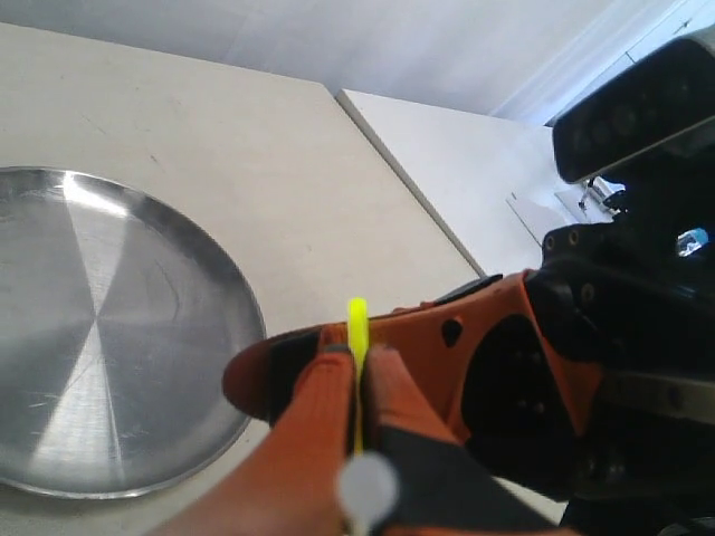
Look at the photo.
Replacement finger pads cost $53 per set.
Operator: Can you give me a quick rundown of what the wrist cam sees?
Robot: A round, shiny metal dish sits on a pale tabletop at the left. Orange and black gripper fingers come in from the right and bottom, with a thin yellow-green stick between them. A white surface and a pale backdrop are visible behind.
Operator: the plate @ x=102, y=336 or the spot at pixel x=18, y=463 nearer to camera
Robot: The spot at pixel x=18, y=463
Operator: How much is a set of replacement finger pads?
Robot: A set costs $53.
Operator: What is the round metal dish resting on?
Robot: A pale tabletop
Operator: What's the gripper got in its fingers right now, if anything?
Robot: A thin yellow-green stick
